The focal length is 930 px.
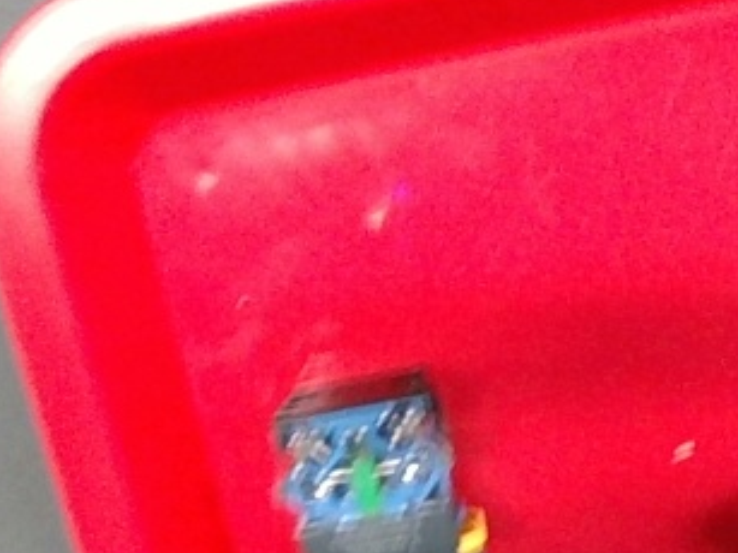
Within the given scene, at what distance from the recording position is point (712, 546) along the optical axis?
216 mm

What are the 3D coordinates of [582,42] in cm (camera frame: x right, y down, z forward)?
(4.5, -4.9, 20.3)

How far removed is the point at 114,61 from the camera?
18.7cm

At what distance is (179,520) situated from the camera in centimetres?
21.1

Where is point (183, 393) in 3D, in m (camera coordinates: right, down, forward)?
(-0.043, 0.027, 0.217)

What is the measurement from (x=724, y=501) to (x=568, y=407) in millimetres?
45

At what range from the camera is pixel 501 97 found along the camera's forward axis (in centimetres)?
20.6

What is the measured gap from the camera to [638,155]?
0.205m

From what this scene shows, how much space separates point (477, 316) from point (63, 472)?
97mm

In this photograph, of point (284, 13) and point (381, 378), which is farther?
point (381, 378)

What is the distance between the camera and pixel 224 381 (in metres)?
0.218

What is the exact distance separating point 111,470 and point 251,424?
0.115 ft

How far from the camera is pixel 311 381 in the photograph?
217mm

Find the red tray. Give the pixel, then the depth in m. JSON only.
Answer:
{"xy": [102, 102], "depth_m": 0.195}

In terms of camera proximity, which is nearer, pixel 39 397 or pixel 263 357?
pixel 39 397

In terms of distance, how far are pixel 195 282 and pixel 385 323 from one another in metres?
0.044

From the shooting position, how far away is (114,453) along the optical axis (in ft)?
0.649
